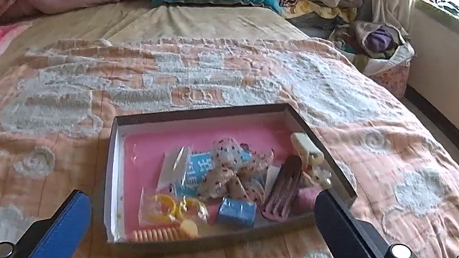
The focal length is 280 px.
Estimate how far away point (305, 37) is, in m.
0.931
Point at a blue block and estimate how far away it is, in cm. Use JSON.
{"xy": [236, 212], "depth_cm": 29.6}
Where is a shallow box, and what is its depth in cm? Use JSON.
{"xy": [201, 114], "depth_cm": 45.2}
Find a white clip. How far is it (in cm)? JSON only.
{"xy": [306, 146], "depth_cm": 37.1}
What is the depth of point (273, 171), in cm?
35.6
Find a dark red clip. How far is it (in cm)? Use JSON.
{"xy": [284, 191], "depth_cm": 32.3}
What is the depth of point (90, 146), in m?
0.410
